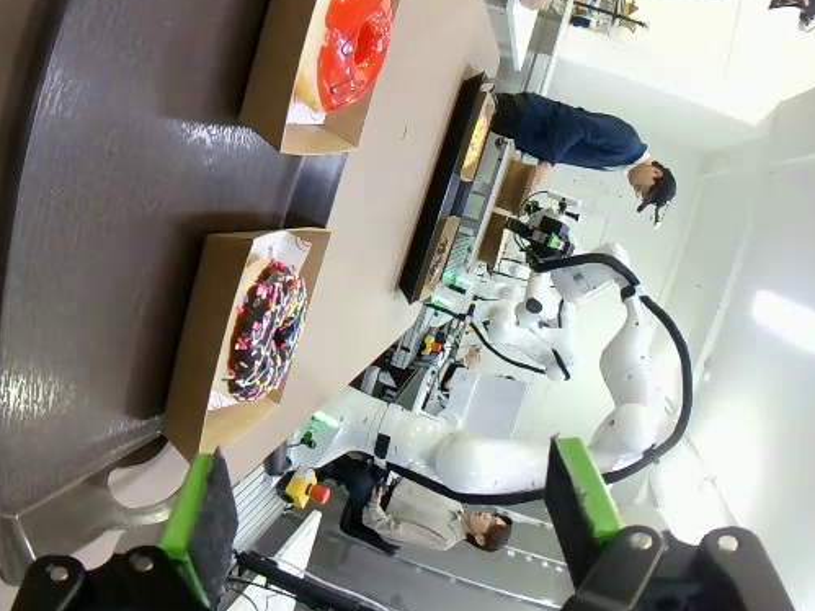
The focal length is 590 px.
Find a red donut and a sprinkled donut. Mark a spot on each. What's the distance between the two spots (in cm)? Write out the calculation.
Red donut: pixel (338, 74), depth ~ 34.0 cm
Sprinkled donut: pixel (270, 316), depth ~ 35.0 cm
Gap in the image plane ~ 15.1 cm
Depth gap = 35.0 - 34.0 = 1.0 cm
Total distance = sqrt(gap in the image plane**2 + depth gap**2) = sqrt(15.1**2 + 1.0**2) = 15.1 cm
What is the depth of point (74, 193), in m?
0.211
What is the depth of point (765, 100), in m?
4.092
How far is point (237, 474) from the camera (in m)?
0.509
